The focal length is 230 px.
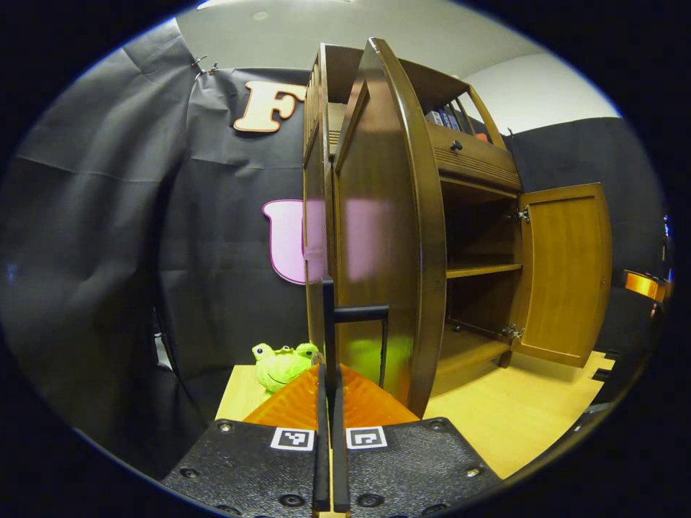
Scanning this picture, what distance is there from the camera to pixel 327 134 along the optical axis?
0.346m

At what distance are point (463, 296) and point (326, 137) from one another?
2.501 feet

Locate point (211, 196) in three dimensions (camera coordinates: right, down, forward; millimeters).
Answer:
(-409, -222, 599)

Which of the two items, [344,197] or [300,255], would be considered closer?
[344,197]

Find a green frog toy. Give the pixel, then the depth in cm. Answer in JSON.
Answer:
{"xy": [278, 363], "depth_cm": 41.4}

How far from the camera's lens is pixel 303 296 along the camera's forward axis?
0.772m

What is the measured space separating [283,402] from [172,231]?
2.001 feet

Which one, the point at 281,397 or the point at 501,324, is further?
the point at 501,324

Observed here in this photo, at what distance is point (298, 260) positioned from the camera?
75.5 centimetres

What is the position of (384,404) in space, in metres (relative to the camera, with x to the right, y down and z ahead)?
(0.020, 0.079, 0.088)

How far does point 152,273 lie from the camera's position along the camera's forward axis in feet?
1.383

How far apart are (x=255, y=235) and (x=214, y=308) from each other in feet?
0.985

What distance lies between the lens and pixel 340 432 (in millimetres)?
64

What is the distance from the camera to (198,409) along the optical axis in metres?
0.468

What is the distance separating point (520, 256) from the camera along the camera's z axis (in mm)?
514

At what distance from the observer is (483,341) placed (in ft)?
2.022

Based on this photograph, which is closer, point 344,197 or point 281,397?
point 281,397

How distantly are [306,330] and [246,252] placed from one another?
1.239ft
